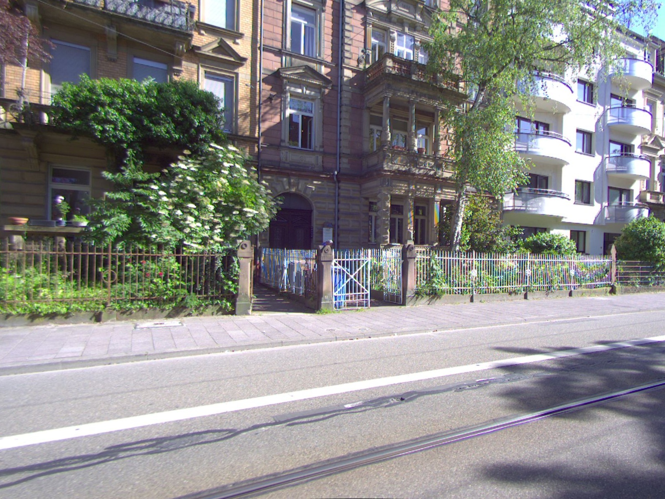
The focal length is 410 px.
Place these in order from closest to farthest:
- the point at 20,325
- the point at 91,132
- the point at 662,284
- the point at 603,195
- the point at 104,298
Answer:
the point at 20,325
the point at 104,298
the point at 91,132
the point at 662,284
the point at 603,195

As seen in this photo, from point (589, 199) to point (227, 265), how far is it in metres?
23.5

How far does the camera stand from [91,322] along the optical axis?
294 inches

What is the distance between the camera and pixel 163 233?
1031 centimetres

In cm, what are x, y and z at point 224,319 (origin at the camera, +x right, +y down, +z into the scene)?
(-206, 129, 796)

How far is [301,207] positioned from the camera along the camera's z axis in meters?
16.5

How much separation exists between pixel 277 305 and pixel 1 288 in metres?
5.11

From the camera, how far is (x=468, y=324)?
28.0ft

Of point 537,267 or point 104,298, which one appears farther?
point 537,267

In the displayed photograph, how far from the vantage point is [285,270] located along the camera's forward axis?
490 inches

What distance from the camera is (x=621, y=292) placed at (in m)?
14.7

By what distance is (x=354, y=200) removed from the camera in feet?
55.7

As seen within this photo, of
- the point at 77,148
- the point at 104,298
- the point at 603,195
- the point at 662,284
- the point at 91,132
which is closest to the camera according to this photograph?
the point at 104,298

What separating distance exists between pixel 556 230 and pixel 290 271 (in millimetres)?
17881

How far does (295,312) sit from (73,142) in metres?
9.11

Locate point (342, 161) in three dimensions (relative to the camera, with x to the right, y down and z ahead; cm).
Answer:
(42, -343, 1673)

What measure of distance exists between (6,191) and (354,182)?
442 inches

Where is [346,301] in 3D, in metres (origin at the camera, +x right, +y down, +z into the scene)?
(0.39, 1.34, 10.96)

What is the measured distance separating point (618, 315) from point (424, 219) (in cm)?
1003

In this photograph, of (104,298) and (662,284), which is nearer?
(104,298)

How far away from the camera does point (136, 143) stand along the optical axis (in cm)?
1204

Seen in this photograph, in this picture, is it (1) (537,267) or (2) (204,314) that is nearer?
(2) (204,314)

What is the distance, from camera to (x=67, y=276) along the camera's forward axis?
9.40m
